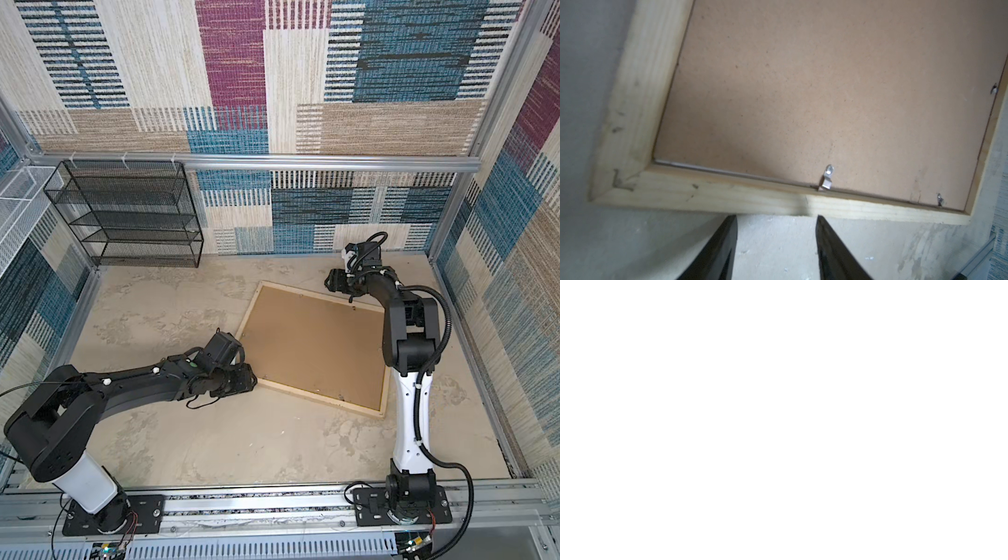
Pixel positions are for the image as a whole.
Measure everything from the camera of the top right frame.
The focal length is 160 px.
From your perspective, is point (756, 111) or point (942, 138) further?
point (942, 138)

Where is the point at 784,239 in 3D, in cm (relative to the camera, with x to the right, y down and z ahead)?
(0.6, 7.2, 11.7)

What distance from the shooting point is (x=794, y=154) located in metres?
0.110

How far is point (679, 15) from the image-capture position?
7.3 centimetres

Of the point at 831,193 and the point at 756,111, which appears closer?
the point at 756,111

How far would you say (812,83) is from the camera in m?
0.111

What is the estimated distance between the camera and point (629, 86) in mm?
65

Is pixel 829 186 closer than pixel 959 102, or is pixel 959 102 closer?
pixel 829 186

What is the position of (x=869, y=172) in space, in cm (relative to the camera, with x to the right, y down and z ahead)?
(8.8, 3.3, 14.8)

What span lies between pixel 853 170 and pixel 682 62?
0.143 meters

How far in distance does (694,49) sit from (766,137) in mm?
58

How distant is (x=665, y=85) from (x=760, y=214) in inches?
3.47

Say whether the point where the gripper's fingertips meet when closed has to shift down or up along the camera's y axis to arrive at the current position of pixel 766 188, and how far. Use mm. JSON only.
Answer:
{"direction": "up", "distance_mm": 20}

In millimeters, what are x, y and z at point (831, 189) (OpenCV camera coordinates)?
(45, 41, 129)

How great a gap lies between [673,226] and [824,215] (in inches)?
3.90

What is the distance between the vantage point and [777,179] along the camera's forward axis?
0.352ft

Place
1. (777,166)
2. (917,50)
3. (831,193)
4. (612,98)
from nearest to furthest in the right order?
(612,98) → (777,166) → (831,193) → (917,50)

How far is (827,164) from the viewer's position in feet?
0.409

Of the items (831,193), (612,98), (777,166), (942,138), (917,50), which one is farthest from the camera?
(942,138)

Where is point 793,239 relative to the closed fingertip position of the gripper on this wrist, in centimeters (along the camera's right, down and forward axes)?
(1.4, 2.3, 2.6)

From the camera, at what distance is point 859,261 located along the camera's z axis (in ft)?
0.548

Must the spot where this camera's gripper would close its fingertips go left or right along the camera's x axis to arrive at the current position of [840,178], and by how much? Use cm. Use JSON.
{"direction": "right", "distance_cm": 5.5}

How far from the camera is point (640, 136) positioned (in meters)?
0.069

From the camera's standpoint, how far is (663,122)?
3.04 inches

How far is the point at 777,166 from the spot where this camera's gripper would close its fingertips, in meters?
0.034

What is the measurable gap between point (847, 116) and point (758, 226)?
0.103 m

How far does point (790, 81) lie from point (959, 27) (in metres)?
0.253
